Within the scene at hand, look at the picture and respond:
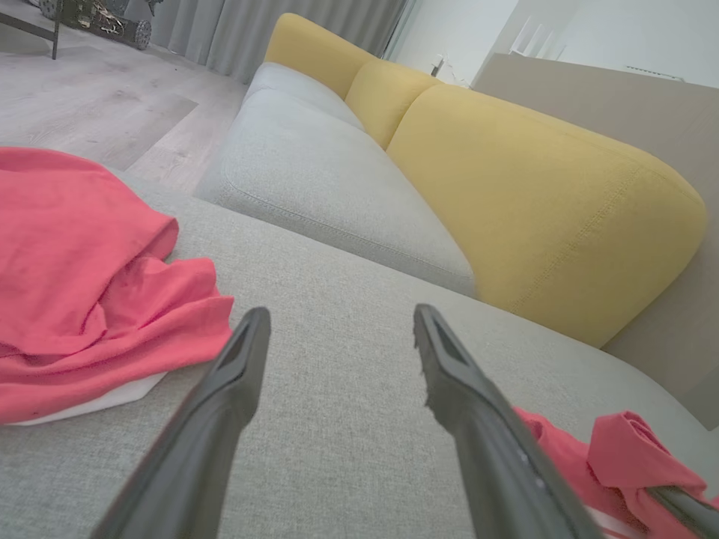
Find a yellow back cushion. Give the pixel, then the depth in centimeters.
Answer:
(533, 186), 78.1 centimeters

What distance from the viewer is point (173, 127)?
160.9 centimetres

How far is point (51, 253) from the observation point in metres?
0.190

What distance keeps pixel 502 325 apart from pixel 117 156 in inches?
50.11

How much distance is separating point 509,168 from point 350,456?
818mm

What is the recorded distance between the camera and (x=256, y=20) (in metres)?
3.099

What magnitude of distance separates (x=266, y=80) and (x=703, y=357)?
5.938 feet

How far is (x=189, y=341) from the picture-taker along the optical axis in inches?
8.20

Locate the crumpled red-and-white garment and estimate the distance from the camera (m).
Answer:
[10, 254], 0.178 m

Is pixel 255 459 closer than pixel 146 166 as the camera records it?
Yes

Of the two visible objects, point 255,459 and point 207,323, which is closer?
point 255,459

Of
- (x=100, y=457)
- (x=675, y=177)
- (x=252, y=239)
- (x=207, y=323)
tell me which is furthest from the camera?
(x=675, y=177)

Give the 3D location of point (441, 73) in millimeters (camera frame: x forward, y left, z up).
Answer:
(2133, -463, 1110)

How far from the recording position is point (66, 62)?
1.657 meters

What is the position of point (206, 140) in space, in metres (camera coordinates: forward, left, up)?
(1.659, 0.701, 0.593)

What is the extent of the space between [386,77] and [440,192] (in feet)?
3.760

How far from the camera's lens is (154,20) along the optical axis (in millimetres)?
2929

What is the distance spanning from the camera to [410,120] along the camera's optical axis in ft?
4.885

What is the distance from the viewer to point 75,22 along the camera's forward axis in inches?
89.48
